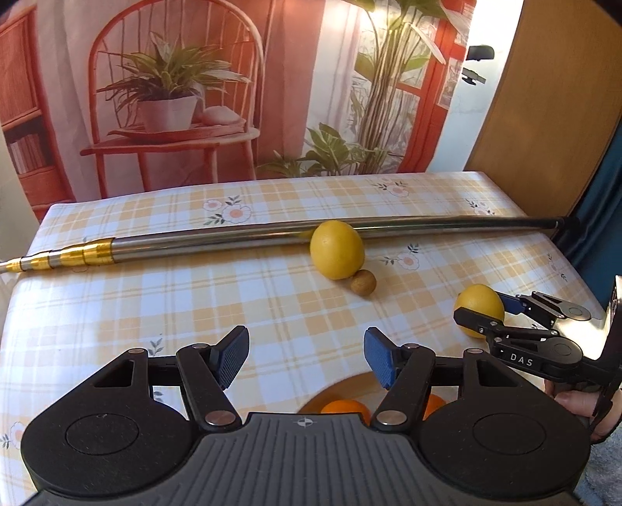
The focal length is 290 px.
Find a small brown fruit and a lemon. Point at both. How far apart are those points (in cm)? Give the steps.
Small brown fruit: at (364, 281), depth: about 29.4 cm
Lemon: at (335, 248), depth: about 28.6 cm
Offset across the image: about 4.5 cm
Depth offset = 29.4 - 28.6 = 0.8 cm
Total distance = sqrt(offset across the image^2 + depth offset^2) = sqrt(4.5^2 + 0.8^2) = 4.6 cm
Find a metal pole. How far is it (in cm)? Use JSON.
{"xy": [102, 252], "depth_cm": 27.0}
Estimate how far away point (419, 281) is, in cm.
33.2
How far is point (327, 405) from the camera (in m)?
0.201
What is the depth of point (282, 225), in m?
0.323
